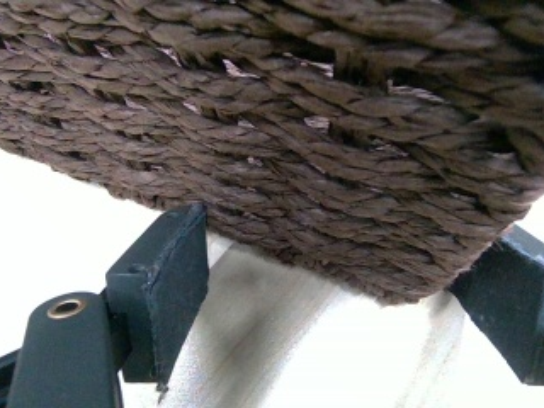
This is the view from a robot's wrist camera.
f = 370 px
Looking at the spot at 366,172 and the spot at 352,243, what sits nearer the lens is the spot at 366,172.
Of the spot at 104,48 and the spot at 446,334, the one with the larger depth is the spot at 446,334.
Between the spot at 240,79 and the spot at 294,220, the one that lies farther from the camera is the spot at 294,220.
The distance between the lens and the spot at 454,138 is 48 millimetres.
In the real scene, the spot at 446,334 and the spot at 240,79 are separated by 84 millimetres, point to point.
